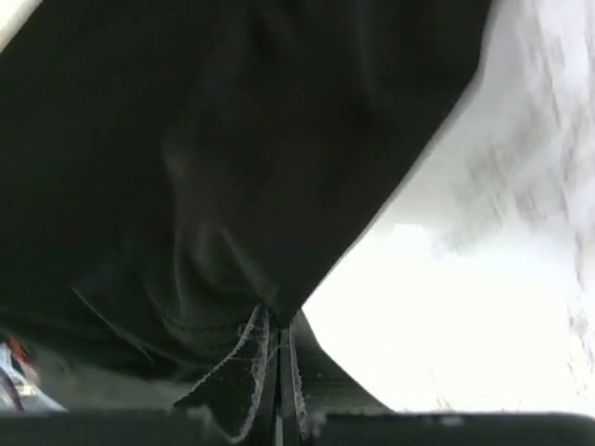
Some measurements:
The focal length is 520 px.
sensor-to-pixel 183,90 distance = 9.1 in
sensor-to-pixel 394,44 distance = 8.5 in
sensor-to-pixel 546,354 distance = 9.0 in
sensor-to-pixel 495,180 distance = 8.9 in
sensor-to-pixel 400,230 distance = 10.0 in
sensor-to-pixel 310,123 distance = 9.0 in
